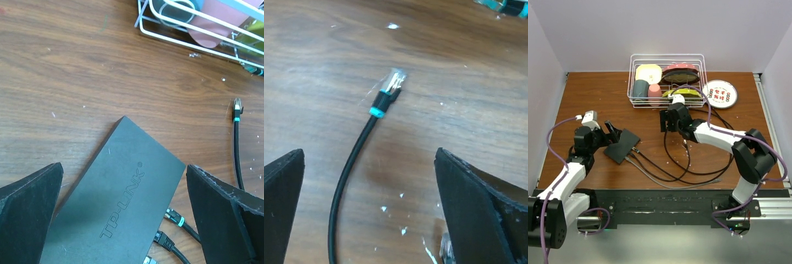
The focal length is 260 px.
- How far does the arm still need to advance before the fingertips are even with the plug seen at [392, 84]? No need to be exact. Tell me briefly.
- Estimated 9 centimetres.
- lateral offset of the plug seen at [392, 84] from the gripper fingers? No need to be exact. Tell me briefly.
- 2 centimetres right, roughly.
